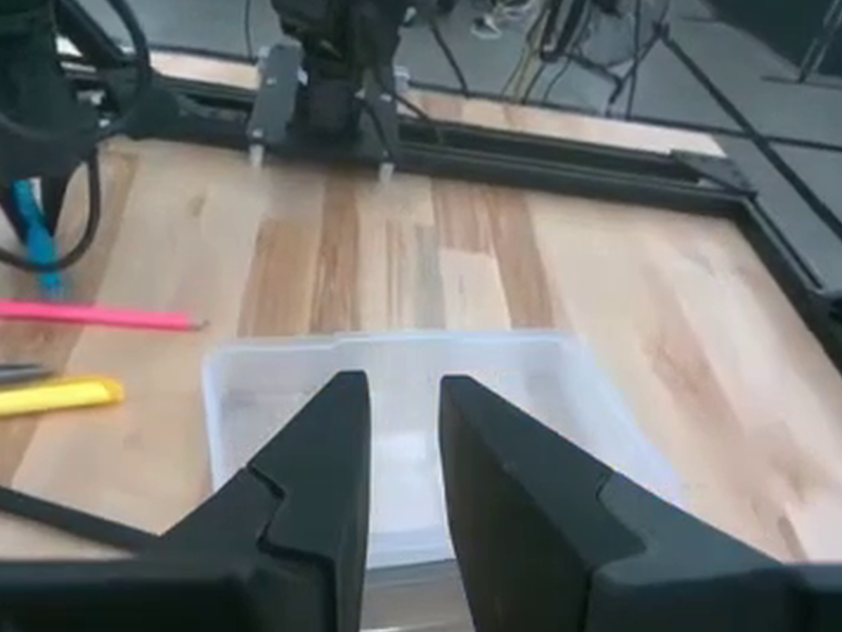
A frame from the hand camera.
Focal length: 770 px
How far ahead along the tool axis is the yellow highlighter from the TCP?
0.250 metres

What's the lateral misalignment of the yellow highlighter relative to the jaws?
left: 0.146 metres

